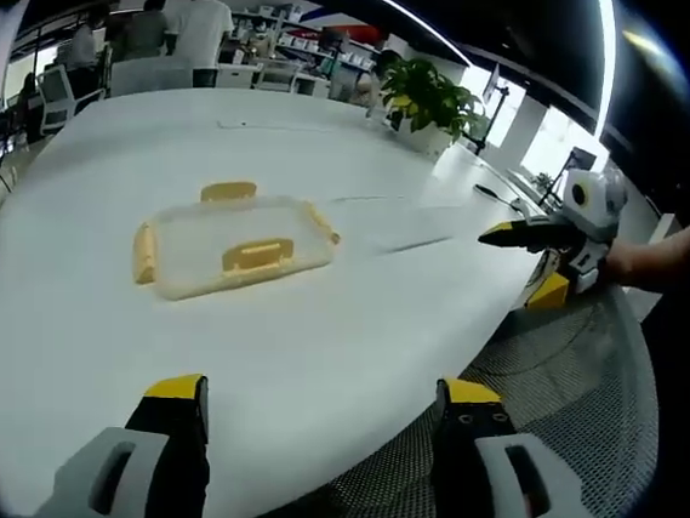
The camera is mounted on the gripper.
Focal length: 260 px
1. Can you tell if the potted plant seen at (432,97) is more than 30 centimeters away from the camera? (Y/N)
Y
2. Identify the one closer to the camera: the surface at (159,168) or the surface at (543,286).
The surface at (543,286)
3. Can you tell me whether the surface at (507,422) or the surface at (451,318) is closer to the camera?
The surface at (507,422)
